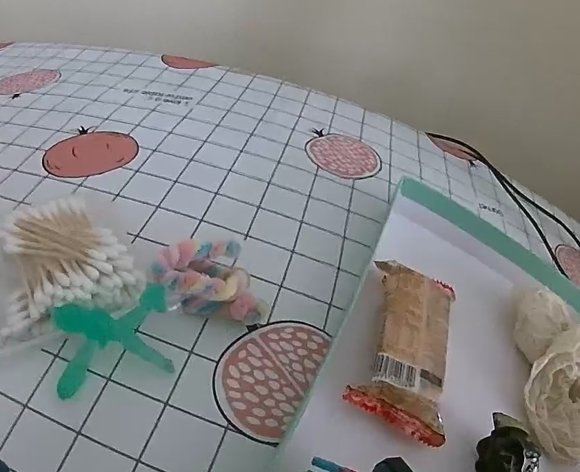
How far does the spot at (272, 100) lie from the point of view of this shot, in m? 0.425 m.
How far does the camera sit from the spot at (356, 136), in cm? 41.5 cm.
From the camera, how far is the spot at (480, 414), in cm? 20.3 cm.
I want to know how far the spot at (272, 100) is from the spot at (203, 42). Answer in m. 0.140 m.
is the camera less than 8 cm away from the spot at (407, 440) No.
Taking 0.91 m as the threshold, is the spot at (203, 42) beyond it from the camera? No.
